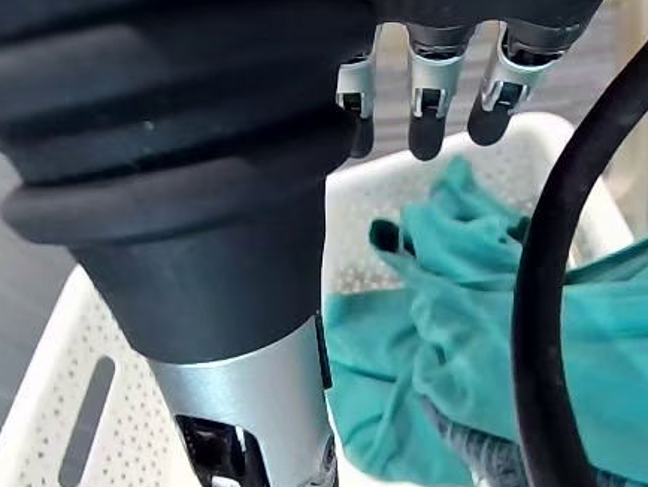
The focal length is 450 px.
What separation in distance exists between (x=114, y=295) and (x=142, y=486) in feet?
1.229

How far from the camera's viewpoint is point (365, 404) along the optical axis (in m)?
0.331

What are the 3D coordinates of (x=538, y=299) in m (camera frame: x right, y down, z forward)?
(0.031, 0.008, 0.062)

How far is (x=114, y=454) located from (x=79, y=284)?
13.7 cm

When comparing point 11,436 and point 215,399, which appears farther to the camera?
point 11,436

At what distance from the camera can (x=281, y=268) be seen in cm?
6.5

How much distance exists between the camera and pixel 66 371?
33.8 cm

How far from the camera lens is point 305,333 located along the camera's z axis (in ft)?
0.242

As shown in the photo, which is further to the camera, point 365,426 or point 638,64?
point 365,426

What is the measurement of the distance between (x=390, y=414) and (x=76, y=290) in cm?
25.8

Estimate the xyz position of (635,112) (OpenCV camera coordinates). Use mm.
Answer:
(46, -19, 64)

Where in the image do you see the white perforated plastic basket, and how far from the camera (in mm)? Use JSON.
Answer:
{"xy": [38, 484], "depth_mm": 301}

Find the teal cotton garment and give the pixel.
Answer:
[632,335]

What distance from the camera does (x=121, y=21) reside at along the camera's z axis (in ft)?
0.145

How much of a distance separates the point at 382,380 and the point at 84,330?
233 millimetres

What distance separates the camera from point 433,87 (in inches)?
5.93

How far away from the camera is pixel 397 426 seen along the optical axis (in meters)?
0.308

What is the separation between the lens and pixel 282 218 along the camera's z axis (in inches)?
2.39

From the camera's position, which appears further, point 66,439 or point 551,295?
point 66,439
